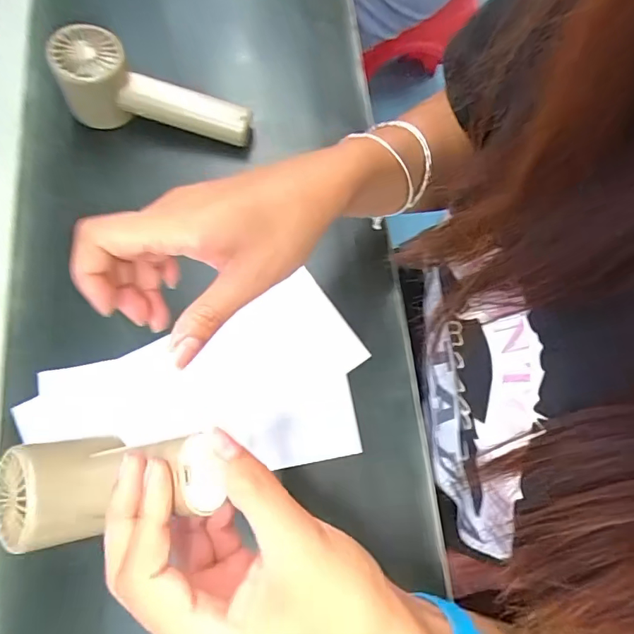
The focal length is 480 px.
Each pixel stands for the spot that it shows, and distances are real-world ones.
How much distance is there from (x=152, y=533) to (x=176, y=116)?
0.34 meters

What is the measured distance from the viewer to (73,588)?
1.052ft

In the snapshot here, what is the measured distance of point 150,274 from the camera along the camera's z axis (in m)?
0.27

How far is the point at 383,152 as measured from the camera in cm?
27.6

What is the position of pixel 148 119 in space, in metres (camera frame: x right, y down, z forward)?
(-0.144, -0.169, 0.407)

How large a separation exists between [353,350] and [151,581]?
22.8cm

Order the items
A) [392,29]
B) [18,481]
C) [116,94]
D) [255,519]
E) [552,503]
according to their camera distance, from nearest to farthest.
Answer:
[255,519] → [552,503] → [18,481] → [116,94] → [392,29]

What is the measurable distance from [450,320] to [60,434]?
0.29 metres

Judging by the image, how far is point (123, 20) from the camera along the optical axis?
675 millimetres

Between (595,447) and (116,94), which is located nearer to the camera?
(595,447)

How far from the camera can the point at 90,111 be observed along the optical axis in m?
0.40

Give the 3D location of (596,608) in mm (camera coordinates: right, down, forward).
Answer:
(111, 116, 188)

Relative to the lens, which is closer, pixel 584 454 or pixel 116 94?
pixel 584 454

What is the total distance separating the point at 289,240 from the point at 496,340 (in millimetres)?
122

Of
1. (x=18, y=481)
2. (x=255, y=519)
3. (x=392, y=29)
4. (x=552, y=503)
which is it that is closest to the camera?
(x=255, y=519)

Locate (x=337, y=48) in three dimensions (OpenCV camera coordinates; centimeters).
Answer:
(3.4, -45.6, 80.7)

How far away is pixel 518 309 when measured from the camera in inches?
9.51

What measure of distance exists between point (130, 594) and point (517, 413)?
18.7 centimetres

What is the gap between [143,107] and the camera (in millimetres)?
402

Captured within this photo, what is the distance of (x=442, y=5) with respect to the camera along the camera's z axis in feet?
2.56

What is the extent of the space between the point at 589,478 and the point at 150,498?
7.14 inches

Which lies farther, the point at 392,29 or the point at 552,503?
the point at 392,29

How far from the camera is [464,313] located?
0.27 metres
